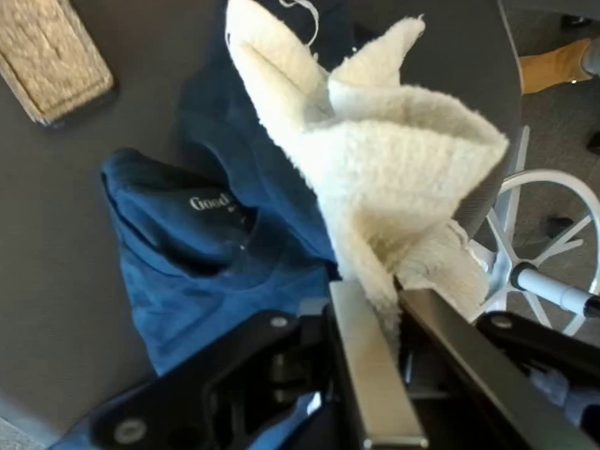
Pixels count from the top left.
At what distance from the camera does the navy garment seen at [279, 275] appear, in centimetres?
24.0 centimetres
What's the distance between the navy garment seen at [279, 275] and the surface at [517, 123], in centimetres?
24.6 centimetres
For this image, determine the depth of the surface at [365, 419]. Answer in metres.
0.076 metres
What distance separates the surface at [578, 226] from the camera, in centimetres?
112.7 centimetres
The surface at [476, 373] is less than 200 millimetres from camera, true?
yes
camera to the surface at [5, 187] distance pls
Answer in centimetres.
25.5 centimetres
